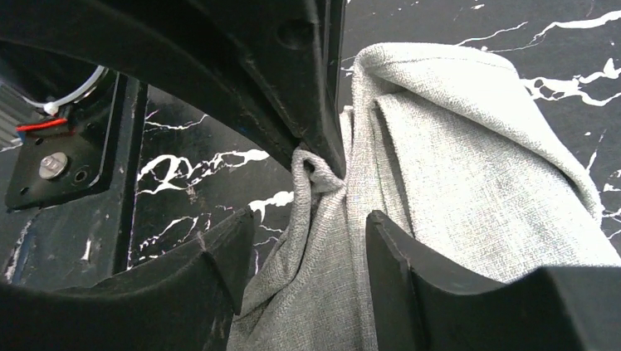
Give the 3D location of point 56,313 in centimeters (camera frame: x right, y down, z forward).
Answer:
(-2.7, 1.5, 3.9)

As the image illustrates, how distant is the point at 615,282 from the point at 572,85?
0.641 ft

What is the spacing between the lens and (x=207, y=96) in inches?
3.67

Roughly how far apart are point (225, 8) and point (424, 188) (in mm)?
117

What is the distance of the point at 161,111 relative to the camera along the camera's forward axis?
0.25 metres

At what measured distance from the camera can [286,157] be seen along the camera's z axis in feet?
0.41

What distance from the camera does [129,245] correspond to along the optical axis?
0.20 m

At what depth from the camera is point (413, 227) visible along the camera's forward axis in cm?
15.2

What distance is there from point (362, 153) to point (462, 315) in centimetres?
12.8

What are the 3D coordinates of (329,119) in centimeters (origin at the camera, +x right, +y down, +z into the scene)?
(0.6, -1.9, 12.2)

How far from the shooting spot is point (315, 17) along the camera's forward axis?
0.246 feet

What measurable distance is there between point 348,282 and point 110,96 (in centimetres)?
21.9

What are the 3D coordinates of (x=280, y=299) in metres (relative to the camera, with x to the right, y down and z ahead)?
(-0.013, 0.052, 0.152)

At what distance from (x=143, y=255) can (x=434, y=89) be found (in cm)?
17.1

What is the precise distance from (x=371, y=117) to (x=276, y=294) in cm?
9.3

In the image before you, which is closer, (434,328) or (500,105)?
(434,328)

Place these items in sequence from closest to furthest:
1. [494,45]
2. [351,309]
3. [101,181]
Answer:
[351,309]
[494,45]
[101,181]

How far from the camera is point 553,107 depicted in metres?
0.18

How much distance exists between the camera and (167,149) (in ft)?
0.76

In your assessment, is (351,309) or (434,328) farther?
(351,309)

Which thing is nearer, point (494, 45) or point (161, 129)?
point (494, 45)

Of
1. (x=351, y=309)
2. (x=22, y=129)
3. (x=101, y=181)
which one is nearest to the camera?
(x=351, y=309)

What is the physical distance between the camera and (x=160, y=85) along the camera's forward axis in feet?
0.28
